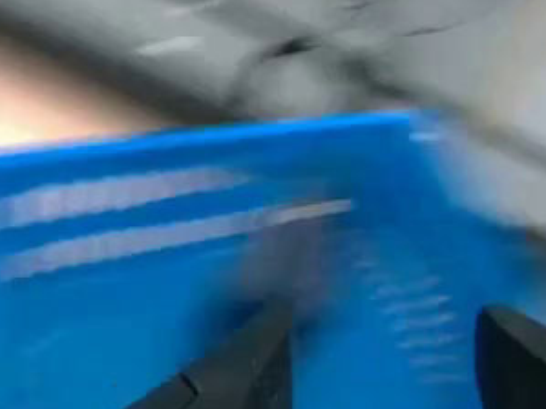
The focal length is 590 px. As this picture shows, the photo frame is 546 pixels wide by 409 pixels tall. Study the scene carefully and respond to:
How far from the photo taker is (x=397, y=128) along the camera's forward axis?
0.682ft

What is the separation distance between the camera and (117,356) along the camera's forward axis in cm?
19.4

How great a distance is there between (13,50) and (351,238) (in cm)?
16.3

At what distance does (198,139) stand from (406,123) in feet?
0.248

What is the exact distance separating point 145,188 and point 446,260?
10.4 cm

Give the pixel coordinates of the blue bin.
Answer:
(176, 272)

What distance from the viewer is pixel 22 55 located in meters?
0.259

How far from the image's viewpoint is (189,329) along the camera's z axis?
0.663 feet

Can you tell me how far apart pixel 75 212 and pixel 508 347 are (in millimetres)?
142

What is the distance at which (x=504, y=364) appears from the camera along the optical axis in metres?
0.084

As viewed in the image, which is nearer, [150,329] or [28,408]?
[28,408]

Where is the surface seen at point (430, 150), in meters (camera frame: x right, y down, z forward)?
(0.057, -0.019, 0.209)

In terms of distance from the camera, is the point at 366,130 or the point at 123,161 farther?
the point at 366,130

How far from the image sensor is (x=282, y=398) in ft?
0.295

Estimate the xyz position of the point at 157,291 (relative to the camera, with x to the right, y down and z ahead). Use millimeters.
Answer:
(-39, 30, 206)

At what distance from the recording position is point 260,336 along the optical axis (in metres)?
0.087

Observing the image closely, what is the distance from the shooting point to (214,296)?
0.206m

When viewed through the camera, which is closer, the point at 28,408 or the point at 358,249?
the point at 28,408
